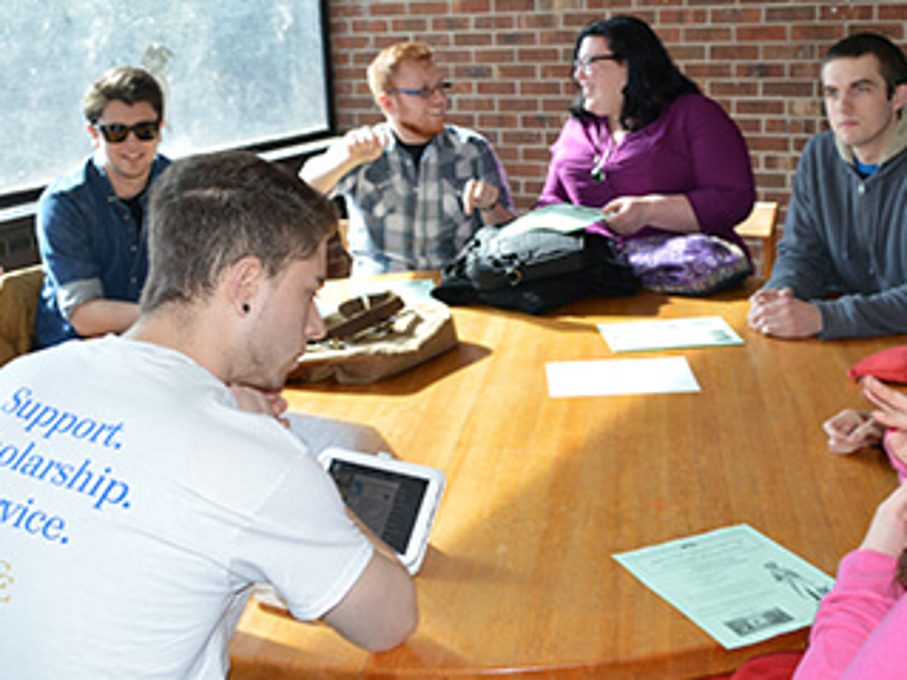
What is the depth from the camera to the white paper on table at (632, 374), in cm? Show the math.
Edges: (545, 381), (695, 375)
Real size across the view ~ 31.3 cm
Size in the image = sqrt((695 - 545)**2 + (381 - 375)**2) = 150 px
Focal length ~ 1110 px
Depth = focal length * real size / size in the image = 1110 * 31.3 / 150 = 231.6 cm
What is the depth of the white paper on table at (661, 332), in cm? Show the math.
Edges: (602, 338), (734, 330)
Real size across the view ~ 30.9 cm
Size in the image = sqrt((734 - 602)**2 + (338 - 330)**2) = 132 px
Depth = focal length * real size / size in the image = 1110 * 30.9 / 132 = 259.8 cm
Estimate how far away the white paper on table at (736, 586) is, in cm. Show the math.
Edges: (613, 555), (833, 584)
Real size across the view ~ 30.6 cm
Size in the image = sqrt((833 - 613)**2 + (584 - 555)**2) = 222 px
Depth = focal length * real size / size in the image = 1110 * 30.6 / 222 = 153.0 cm
